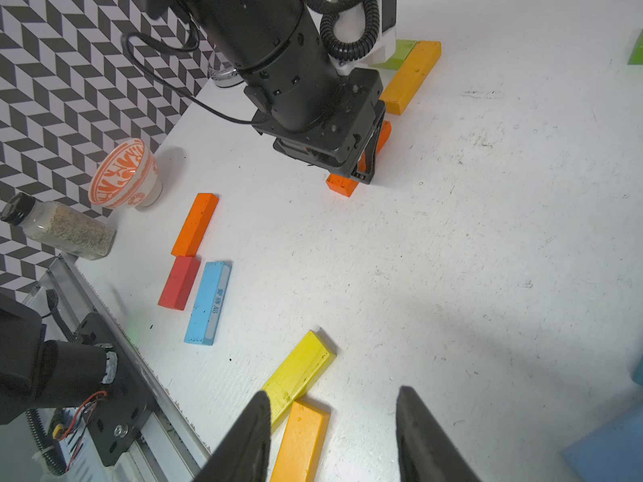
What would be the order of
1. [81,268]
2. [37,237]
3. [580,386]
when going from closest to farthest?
1. [580,386]
2. [37,237]
3. [81,268]

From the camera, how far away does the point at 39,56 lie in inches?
15.86

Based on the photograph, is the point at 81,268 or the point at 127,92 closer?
the point at 81,268

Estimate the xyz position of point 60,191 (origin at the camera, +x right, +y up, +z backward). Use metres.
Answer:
(-0.461, 0.081, -0.461)

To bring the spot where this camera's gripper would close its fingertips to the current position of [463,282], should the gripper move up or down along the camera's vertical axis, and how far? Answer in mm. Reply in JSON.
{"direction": "up", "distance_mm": 24}

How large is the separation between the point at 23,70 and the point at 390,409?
0.639 metres

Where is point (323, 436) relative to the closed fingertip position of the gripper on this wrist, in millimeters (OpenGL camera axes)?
(0, -83, -107)

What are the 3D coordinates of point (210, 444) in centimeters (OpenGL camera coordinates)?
(-9.8, -16.7, -22.8)

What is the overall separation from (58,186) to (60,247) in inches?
5.59

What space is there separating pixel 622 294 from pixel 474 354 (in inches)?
3.78

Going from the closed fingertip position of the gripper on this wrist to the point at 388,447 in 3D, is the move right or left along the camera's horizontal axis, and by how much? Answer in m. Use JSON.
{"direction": "right", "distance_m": 0.044}

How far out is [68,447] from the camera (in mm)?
284

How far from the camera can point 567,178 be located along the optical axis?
22.0cm

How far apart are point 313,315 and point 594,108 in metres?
0.288

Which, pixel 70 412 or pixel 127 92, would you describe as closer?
pixel 70 412

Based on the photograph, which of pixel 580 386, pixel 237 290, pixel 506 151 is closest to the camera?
pixel 580 386

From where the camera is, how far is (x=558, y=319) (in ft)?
0.601

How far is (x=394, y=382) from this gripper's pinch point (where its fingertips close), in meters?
0.127

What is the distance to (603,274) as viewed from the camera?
0.608 feet

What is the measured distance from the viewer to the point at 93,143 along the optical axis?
480mm

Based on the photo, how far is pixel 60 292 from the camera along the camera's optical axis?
417 mm

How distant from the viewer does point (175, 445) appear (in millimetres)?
243

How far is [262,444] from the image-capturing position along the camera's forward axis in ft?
0.264

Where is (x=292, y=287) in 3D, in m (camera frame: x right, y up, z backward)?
(-0.029, -0.043, -0.265)

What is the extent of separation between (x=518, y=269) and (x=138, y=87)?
0.648m

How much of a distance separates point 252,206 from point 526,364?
0.293m
